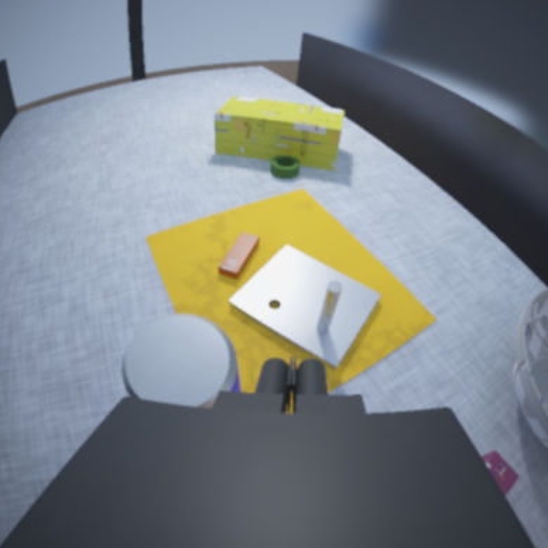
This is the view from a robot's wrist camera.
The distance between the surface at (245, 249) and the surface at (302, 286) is 8.3 centimetres.
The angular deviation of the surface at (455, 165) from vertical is 0 degrees.
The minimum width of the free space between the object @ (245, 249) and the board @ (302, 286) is 1.6 centimetres.
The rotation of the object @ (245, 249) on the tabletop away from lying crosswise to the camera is 69 degrees.
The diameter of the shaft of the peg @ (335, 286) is 1.3 centimetres.
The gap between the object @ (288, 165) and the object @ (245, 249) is 15.5 centimetres.
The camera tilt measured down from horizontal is 48 degrees.
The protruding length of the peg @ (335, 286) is 6.7 centimetres.
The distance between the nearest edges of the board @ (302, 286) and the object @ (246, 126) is 21.5 centimetres.
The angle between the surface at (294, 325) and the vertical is 90 degrees.
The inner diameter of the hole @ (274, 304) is 1.4 centimetres.
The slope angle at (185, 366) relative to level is 0 degrees.
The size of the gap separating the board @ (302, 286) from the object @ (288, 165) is 16.5 centimetres.
